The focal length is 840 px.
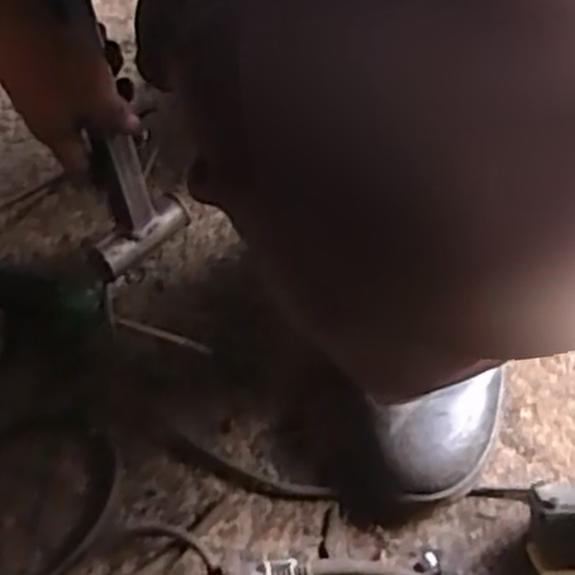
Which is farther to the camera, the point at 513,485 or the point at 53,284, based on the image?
the point at 53,284

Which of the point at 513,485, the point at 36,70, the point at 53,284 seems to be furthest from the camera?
the point at 53,284

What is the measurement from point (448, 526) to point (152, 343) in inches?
10.35

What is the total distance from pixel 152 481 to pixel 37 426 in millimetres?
102

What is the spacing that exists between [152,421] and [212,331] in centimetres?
8.3

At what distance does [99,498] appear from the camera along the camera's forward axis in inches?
25.13

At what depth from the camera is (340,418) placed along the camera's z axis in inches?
25.33

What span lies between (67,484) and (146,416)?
71mm

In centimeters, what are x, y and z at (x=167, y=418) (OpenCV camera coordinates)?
(-8.9, 9.5, 65.7)

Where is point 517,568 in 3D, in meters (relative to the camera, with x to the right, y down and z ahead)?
(0.156, 0.186, 0.590)

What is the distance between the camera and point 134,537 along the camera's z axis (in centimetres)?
62.4

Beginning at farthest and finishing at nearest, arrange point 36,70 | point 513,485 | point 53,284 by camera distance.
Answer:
1. point 53,284
2. point 513,485
3. point 36,70

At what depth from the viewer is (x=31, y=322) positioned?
684 millimetres

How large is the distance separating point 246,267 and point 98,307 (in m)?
0.123

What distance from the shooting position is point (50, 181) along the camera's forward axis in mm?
765

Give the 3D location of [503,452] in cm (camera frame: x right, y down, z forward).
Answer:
(15.6, 11.7, 62.0)

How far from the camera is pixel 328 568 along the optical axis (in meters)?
0.597

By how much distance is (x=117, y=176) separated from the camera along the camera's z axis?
2.064 feet

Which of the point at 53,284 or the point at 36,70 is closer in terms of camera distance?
the point at 36,70

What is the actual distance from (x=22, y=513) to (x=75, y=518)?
39mm

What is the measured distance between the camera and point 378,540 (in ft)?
1.972

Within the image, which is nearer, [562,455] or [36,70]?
[36,70]

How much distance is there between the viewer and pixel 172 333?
68.4 cm
